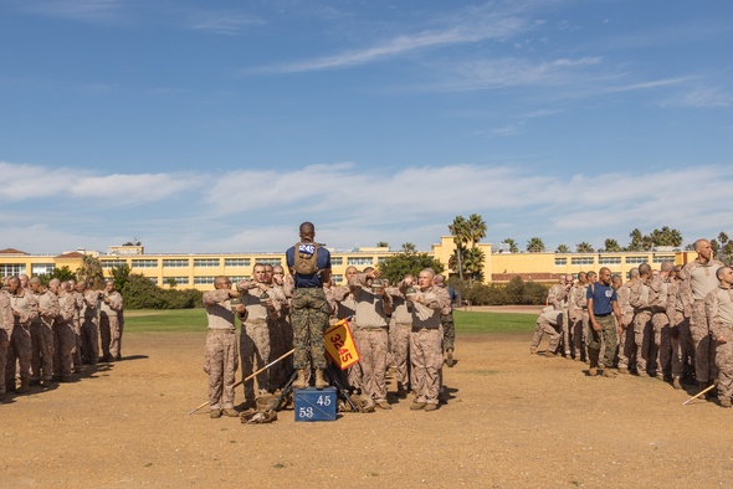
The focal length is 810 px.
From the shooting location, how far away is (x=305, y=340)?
38.7 feet

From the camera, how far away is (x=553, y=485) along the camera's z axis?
25.2ft

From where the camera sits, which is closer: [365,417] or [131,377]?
[365,417]

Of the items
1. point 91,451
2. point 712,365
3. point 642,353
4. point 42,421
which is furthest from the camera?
point 642,353

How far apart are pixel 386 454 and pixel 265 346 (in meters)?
4.15

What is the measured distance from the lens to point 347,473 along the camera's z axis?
8.16 meters

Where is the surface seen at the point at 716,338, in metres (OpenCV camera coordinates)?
(5.15, 1.41, 12.40)

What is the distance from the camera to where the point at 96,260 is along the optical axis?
251 ft

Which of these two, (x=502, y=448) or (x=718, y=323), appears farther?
(x=718, y=323)

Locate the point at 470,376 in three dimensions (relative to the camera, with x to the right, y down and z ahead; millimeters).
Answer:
(2135, 2767, 16923)

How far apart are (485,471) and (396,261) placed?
206ft

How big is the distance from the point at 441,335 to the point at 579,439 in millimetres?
3094

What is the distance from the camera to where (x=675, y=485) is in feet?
25.3

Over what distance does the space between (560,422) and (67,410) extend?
7528 mm

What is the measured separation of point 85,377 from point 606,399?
10.6m

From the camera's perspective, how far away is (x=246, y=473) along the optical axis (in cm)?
816

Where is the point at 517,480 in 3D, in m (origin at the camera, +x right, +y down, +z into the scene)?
(1.45, 2.29, 7.85)

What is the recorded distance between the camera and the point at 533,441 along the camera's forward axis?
32.3 feet

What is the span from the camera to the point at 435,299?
40.1 feet

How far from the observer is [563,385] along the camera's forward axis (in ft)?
50.4

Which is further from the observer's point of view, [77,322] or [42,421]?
[77,322]

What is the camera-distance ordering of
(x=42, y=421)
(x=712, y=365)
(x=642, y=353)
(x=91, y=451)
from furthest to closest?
1. (x=642, y=353)
2. (x=712, y=365)
3. (x=42, y=421)
4. (x=91, y=451)

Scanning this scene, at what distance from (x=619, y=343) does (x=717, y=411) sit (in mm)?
5826
